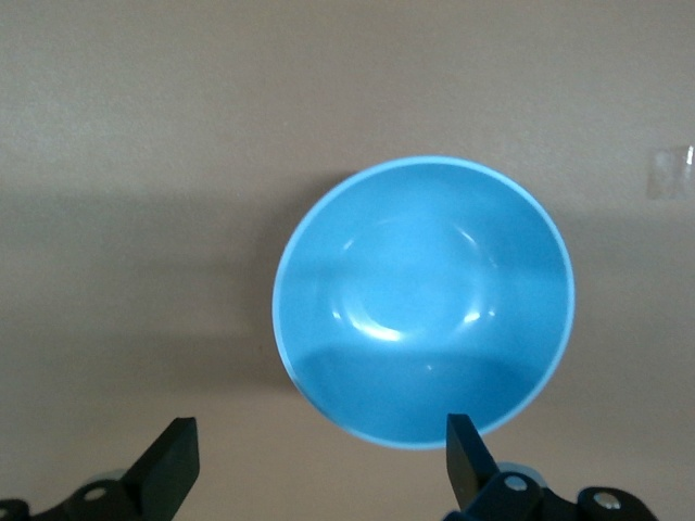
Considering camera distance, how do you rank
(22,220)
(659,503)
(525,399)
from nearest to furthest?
1. (525,399)
2. (22,220)
3. (659,503)

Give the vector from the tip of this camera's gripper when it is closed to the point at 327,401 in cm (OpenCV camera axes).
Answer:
(-0.1, 0.4, 3.9)

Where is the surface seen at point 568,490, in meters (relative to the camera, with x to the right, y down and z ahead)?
(0.140, 0.145, 0.268)

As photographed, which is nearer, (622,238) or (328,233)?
(328,233)

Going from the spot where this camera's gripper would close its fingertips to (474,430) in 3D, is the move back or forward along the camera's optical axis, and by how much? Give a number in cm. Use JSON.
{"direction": "back", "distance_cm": 3.0}

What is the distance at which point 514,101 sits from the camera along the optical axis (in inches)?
8.83

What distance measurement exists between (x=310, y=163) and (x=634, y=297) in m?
0.20

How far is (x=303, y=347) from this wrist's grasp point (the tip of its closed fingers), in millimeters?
48

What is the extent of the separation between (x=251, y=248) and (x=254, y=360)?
66mm

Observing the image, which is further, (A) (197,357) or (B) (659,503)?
(B) (659,503)

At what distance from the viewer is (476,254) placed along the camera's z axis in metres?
0.23

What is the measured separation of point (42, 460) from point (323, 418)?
0.17 m

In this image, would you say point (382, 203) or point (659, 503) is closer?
point (382, 203)

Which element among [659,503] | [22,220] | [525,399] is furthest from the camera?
[659,503]

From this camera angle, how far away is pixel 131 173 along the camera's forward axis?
22.3cm

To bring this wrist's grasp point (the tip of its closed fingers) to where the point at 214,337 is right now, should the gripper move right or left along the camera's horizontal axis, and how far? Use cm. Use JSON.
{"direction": "left", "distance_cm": 6.8}

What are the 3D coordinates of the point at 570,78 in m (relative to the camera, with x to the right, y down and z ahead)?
(0.118, -0.100, 0.223)

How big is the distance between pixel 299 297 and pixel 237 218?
0.201 ft

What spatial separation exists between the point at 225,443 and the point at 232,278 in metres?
0.10

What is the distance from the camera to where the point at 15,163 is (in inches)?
8.63

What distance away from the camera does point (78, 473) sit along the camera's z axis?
9.94 inches

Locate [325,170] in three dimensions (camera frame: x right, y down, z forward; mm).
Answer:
(-14, -51, 227)

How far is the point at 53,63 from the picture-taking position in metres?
0.21

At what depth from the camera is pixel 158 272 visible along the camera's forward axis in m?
0.23

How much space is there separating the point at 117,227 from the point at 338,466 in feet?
0.62

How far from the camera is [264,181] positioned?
226 millimetres

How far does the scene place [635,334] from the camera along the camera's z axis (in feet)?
0.82
